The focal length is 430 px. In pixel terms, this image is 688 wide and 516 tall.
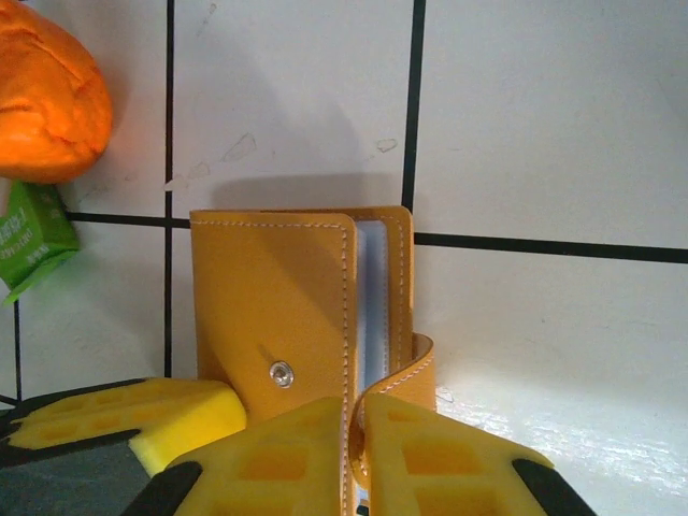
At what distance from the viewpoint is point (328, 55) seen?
144 millimetres

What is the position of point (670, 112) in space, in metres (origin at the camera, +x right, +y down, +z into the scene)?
(0.087, -0.040, 0.112)

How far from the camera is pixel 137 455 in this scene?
0.111 m

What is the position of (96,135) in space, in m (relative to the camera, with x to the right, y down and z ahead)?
(-0.097, -0.050, 0.165)

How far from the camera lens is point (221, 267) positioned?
144 mm

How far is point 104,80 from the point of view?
0.594ft

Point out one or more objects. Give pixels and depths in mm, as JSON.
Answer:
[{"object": "metal snap", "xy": [282, 372], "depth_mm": 137}, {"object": "small green packet", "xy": [32, 242], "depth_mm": 183}]

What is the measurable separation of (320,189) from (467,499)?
11.1 cm

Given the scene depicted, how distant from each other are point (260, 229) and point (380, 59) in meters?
0.068

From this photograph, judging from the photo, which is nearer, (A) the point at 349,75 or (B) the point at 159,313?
(A) the point at 349,75

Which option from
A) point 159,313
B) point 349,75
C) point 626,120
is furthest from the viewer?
point 159,313

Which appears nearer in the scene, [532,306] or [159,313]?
[532,306]

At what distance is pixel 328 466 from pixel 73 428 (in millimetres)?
97

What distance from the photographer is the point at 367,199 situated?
0.144 m

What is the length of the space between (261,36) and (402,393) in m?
0.132

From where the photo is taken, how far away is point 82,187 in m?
0.191

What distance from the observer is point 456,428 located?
0.073 m

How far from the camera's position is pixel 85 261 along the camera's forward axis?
0.195m
